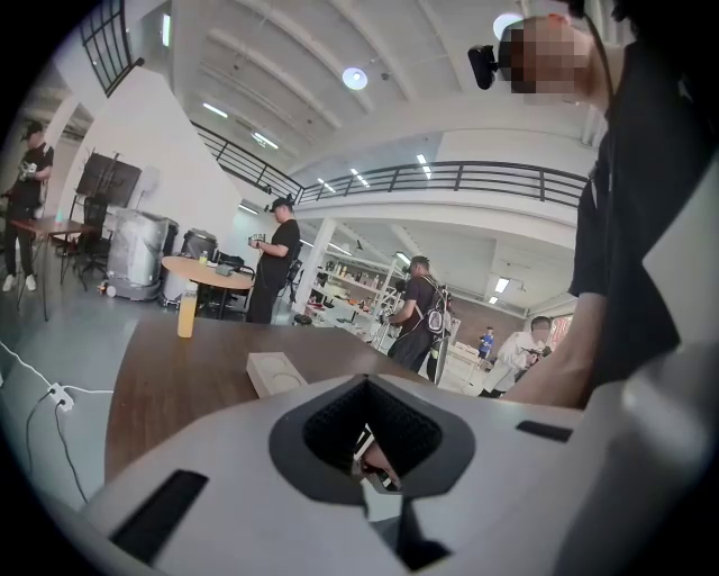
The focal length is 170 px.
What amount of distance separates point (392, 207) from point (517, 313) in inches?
219.72

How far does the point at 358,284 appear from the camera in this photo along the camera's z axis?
2.845 metres

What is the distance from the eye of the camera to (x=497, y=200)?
5.307 feet

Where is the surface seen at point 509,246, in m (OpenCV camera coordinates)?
(2.441, -0.713, 2.268)

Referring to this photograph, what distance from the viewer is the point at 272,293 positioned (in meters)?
1.699

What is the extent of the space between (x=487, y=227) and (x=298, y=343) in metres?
2.288

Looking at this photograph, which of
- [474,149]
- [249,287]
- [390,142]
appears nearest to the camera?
[249,287]

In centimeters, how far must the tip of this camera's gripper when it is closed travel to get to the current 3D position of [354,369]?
72.2

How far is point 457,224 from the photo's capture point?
195.5cm

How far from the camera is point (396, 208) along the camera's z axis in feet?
8.306

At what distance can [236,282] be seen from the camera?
142.9 cm

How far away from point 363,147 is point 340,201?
2384 mm

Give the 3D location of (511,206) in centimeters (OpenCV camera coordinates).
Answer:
(175.6, -98.3, 150.3)

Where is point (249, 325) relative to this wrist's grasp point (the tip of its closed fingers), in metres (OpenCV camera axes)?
(-0.557, 0.122, 0.623)

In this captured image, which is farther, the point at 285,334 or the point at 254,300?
the point at 254,300

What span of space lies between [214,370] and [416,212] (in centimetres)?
267.7

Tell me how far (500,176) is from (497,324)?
4.955 meters

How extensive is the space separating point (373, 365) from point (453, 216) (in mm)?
2103

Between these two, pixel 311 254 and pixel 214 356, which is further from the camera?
pixel 311 254

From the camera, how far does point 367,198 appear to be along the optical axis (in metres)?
2.847

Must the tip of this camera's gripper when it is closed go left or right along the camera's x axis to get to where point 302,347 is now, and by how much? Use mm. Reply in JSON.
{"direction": "left", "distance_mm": 294}

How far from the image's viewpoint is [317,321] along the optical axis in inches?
141.97

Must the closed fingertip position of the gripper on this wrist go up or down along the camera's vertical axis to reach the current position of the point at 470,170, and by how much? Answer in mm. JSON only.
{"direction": "up", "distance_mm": 1967}

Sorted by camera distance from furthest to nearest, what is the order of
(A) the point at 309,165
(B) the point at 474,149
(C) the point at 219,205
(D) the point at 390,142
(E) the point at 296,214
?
(A) the point at 309,165 → (E) the point at 296,214 → (D) the point at 390,142 → (C) the point at 219,205 → (B) the point at 474,149

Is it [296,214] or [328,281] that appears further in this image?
[296,214]

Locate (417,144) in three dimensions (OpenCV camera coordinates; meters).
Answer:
(1.487, -3.948, 3.676)

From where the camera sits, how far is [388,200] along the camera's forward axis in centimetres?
255.9
